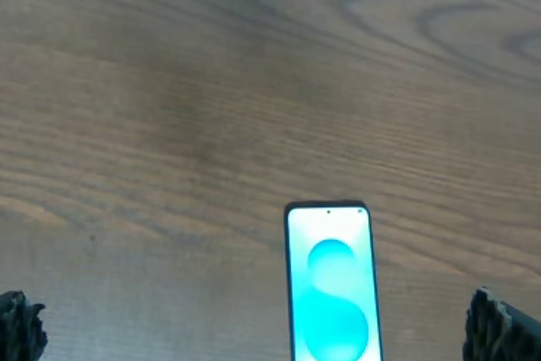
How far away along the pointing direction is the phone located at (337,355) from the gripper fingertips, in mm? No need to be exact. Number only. 200
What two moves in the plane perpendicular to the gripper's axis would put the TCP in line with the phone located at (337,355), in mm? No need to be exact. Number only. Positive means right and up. [63, -236]
